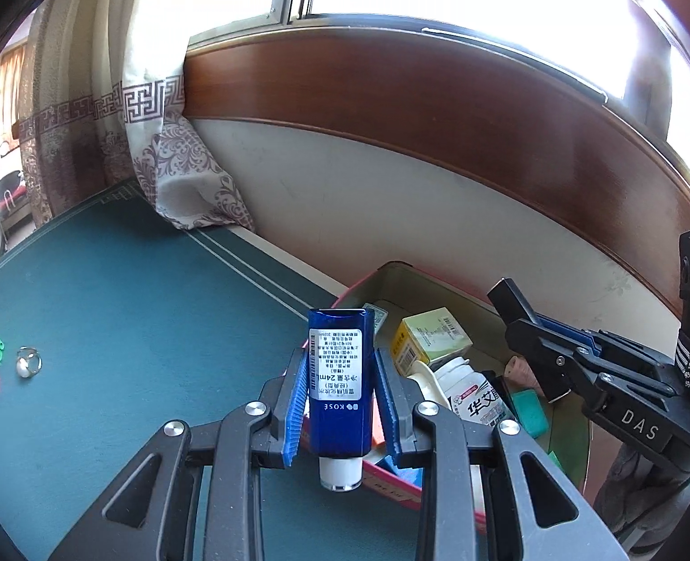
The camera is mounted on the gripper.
### How far apart, point to point, are the blue bottle @ x=340, y=380 and the spot at x=173, y=137?
[a] 38.8 cm
[b] 84.8 cm
[c] 17.8 cm
a

### For this image, determine the depth of the spot at x=173, y=137.
[a] 14.2 cm
[b] 29.2 cm
[c] 60.0 cm
b

### How far is the blue bottle @ x=340, y=380 from where the picture was taken?
[a] 10.3 cm
[b] 6.3 cm
a

### Please tell me the depth of the spot at x=361, y=118 as seen from the camera.
[a] 89.9 cm
[b] 44.1 cm
[c] 21.7 cm
c

